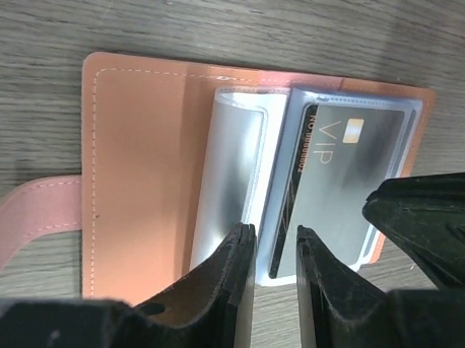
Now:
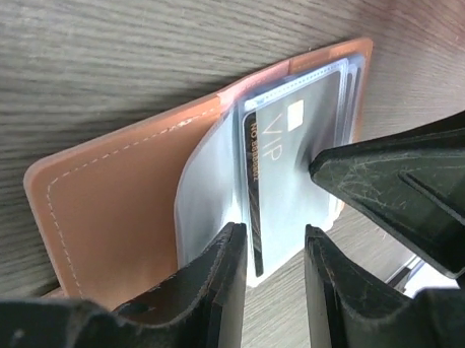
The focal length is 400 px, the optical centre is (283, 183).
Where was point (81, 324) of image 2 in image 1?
on the gripper
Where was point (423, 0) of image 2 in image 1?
out of view
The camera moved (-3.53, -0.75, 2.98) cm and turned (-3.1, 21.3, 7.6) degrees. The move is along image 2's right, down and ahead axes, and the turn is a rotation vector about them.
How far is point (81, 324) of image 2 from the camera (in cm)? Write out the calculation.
In image 1: it moves with the camera, so can't triangulate
Estimated depth ≈ 3.3 cm
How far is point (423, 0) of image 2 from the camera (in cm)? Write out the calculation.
In image 1: out of view, so can't triangulate
Estimated depth ≈ 23.6 cm
